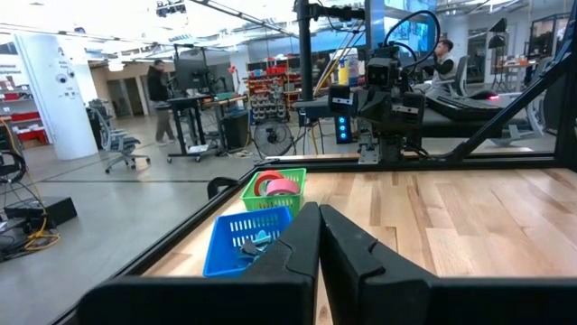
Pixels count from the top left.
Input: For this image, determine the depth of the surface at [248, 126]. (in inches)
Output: roughly 152.5 inches
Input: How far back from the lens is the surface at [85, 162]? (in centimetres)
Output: roughly 445.2 centimetres
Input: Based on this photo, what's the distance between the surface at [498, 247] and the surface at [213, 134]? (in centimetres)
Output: roughly 397.9 centimetres
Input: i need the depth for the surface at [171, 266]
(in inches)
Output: roughly 16.0 inches
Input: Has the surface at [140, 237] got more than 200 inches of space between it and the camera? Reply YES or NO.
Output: NO
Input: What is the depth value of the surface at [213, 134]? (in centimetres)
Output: roughly 406.2 centimetres
